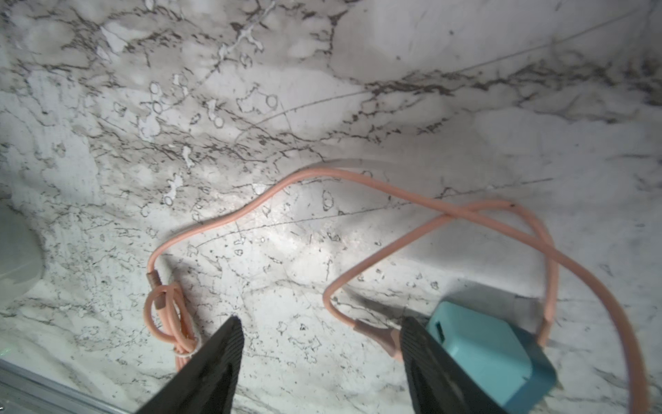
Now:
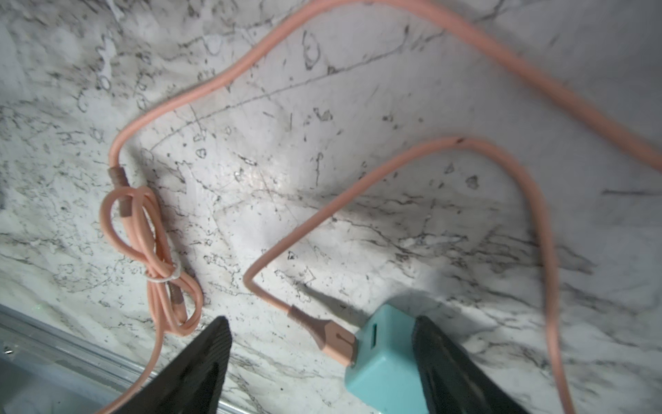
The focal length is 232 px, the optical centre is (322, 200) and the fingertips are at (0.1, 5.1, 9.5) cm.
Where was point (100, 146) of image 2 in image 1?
[153, 240]
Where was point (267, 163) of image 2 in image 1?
[290, 262]
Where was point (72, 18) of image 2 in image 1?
[152, 161]
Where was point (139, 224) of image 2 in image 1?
[170, 312]
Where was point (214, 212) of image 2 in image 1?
[243, 293]
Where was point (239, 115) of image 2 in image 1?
[272, 231]
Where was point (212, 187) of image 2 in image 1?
[243, 275]
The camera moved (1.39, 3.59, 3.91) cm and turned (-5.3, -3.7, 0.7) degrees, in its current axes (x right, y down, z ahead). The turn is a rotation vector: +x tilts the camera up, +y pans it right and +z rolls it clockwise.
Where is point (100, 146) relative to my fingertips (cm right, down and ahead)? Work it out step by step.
In image 1: (153, 240)
Lens distortion: small
Corrected for the turn = (153, 240) rotated by (5.3, 3.7, -0.7) degrees = (177, 219)
Disparity in x = 177 − 100 = 77 px
Pixels from centre = 177 − 322 = -145 px
Depth = (focal length × move right − pixels from centre × move ahead) / disparity = (232 × 1.39 − (-145) × 3.91) / 77 = (322.48 − (-566.95)) / 77 = 889.43 / 77 = 11.6 cm
Right of the camera ≈ -11.1 cm
Down from the camera ≈ -2.5 cm
Offset = (right, down, depth) − fingertips = (-11.1, -2.5, 11.6) − (0.1, 5.1, 9.5) = (-11.2, -7.6, 2.1) cm
If I closed now, would that point be between the fingertips? no
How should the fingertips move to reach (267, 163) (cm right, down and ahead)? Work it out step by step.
In image 1: (290, 262)
Lens distortion: small, but non-square pixels can throw off triangulation
Depth by eye ≈ 9.8 cm
Right of the camera = (x − centre x) × depth / focal length = (267 − 322) × 9.8 / 232 = -2.3 cm
Down from the camera = (y − centre y) × depth / focal length = (163 − 200) × 9.8 / 232 = -1.6 cm
Offset = (right, down, depth) − fingertips = (-2.3, -1.6, 9.8) − (0.1, 5.1, 9.5) = (-2.4, -6.7, 0.3) cm
If I closed now, would that point be between the fingertips? no
